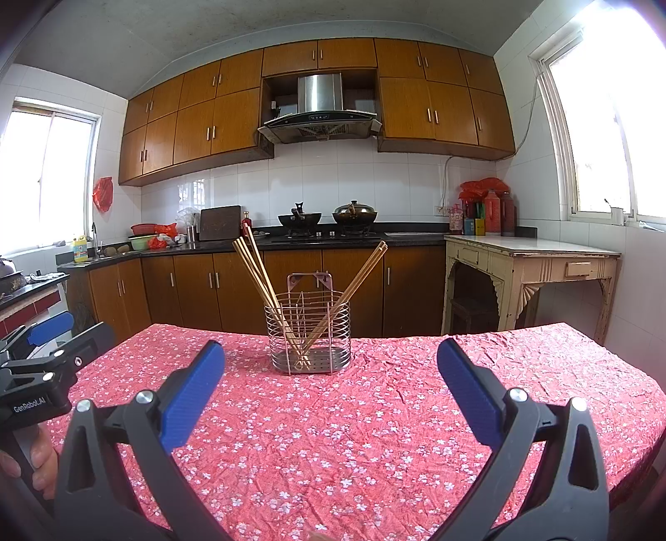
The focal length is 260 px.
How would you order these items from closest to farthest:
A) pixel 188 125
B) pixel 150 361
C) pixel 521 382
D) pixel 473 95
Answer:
1. pixel 521 382
2. pixel 150 361
3. pixel 473 95
4. pixel 188 125

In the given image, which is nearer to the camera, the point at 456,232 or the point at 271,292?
the point at 271,292

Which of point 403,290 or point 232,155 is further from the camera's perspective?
point 232,155

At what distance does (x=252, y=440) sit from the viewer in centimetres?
26.2

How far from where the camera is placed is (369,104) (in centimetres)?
183.2

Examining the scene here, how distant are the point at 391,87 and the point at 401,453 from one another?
2007 mm

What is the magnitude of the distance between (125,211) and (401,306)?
2712 millimetres

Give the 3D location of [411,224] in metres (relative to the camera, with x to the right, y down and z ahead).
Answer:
(0.652, -0.382, 2.001)

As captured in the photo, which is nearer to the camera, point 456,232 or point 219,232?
point 456,232

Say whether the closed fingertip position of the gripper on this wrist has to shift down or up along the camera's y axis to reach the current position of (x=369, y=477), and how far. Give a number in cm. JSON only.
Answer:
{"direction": "down", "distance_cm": 18.5}

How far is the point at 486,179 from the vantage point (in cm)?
177.1

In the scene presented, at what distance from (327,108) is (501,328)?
5.697ft

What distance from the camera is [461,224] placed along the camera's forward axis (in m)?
1.849

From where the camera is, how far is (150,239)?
1.888m

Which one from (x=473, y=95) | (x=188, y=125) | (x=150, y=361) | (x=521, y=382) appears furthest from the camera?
(x=188, y=125)

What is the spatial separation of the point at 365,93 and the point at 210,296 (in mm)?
2068

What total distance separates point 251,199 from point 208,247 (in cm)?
62.8

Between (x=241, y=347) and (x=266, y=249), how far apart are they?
3.602 ft

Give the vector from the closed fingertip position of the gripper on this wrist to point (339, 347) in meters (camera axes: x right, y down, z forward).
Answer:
(0.013, 0.115, 0.370)

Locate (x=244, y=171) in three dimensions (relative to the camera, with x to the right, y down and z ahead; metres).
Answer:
(-0.761, -0.878, 2.028)

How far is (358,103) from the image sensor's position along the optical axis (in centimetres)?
184.0

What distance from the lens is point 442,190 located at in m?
1.933

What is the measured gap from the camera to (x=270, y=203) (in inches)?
81.10

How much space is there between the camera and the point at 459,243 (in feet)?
3.952

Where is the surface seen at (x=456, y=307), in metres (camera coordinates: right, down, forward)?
(0.682, 0.199, 1.284)

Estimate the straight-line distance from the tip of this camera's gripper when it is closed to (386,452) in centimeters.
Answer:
22.1

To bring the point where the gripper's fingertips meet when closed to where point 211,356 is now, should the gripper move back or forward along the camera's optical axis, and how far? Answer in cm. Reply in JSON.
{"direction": "back", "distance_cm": 3.3}
